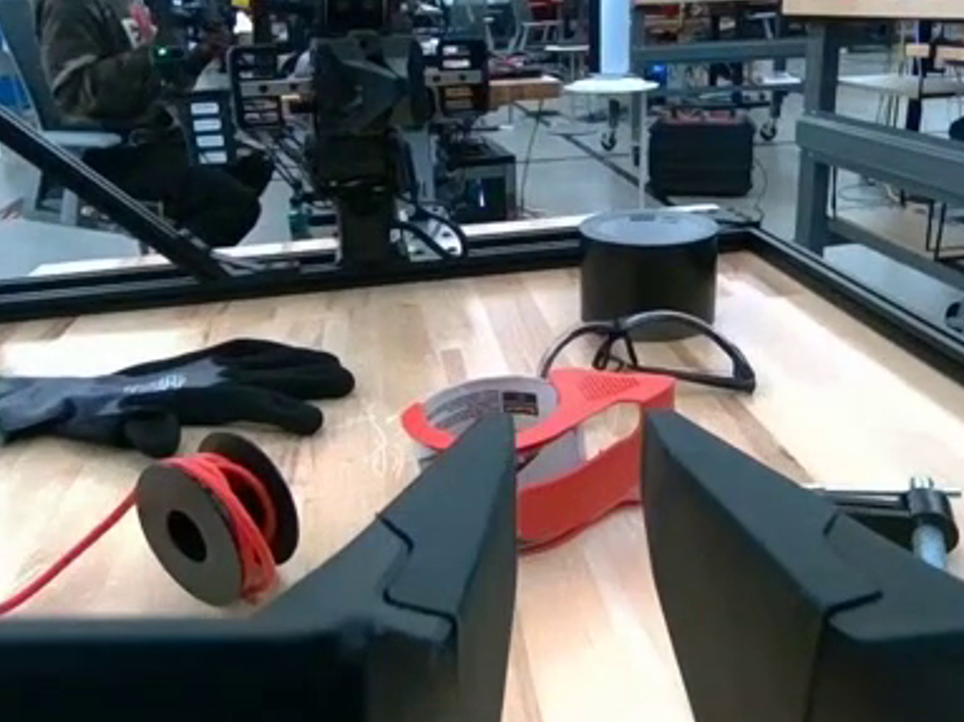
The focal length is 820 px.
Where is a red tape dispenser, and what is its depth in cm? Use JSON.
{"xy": [580, 489], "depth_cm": 38.1}
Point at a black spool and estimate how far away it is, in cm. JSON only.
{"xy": [645, 245], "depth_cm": 58.3}
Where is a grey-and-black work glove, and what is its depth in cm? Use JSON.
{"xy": [242, 381], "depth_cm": 52.8}
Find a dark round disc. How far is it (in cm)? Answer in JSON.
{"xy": [227, 444], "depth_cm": 35.7}
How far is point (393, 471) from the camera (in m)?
0.45
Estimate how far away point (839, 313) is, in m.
0.63
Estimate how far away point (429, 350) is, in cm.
60.6
